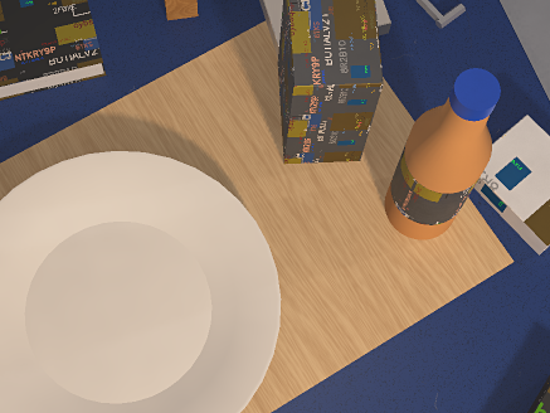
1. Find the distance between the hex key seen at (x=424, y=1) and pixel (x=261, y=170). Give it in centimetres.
Approximately 21.4 cm.
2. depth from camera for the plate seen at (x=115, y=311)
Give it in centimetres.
Approximately 90.1 cm.
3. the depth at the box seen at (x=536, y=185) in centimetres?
Approximately 92.5 cm.
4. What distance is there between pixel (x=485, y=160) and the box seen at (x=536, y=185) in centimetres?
Approximately 14.0 cm.
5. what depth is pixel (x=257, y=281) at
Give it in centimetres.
Approximately 90.0 cm.
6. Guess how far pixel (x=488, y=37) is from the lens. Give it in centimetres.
Approximately 99.8 cm.
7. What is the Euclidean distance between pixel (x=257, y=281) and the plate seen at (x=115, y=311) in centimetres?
Approximately 11.6 cm.
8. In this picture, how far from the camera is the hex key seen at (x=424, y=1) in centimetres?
Approximately 99.8 cm.
